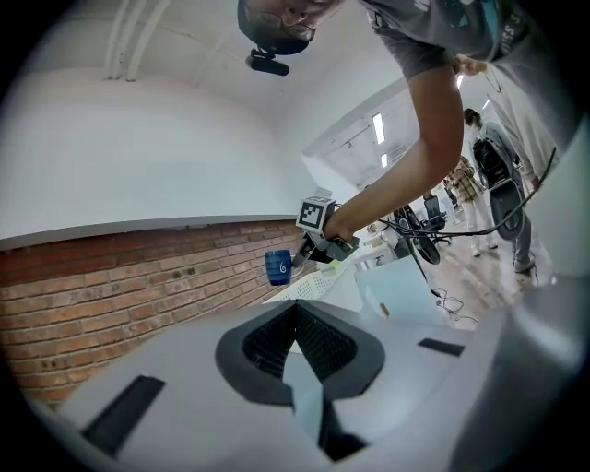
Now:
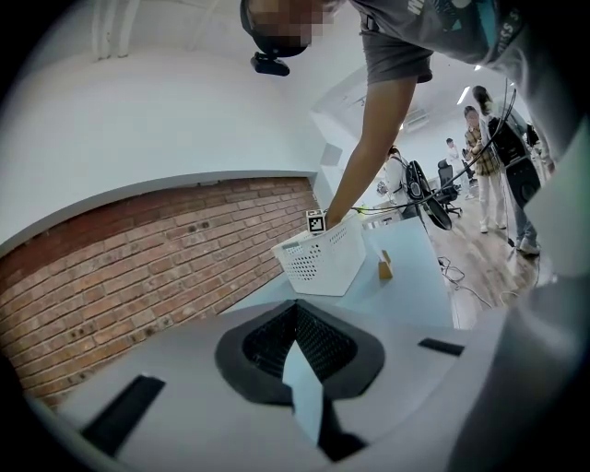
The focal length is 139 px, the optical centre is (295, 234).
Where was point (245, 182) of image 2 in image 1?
[236, 226]
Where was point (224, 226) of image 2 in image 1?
[211, 273]
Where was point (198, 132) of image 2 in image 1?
[191, 173]
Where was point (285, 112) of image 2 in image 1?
[278, 155]
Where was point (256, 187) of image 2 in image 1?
[247, 231]
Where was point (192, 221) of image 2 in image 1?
[177, 266]
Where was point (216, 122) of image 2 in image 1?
[209, 163]
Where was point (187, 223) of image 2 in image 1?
[172, 268]
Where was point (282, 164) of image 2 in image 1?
[274, 208]
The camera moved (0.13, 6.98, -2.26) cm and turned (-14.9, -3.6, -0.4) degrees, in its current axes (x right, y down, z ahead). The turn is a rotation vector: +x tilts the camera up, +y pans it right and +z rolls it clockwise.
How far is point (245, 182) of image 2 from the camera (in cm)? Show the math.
Match in image 1: (236, 226)
Lens distortion: small
With the camera's turn undone = (236, 226) rotated by (14.9, 3.6, 0.4) degrees = (244, 189)
Shift in y = 189 - 182 = 7 px, too small to triangulate
Depth ≈ 88.8 cm
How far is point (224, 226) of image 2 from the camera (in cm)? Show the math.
Match in image 1: (211, 273)
Lens distortion: too large to triangulate
Depth ≈ 74.0 cm
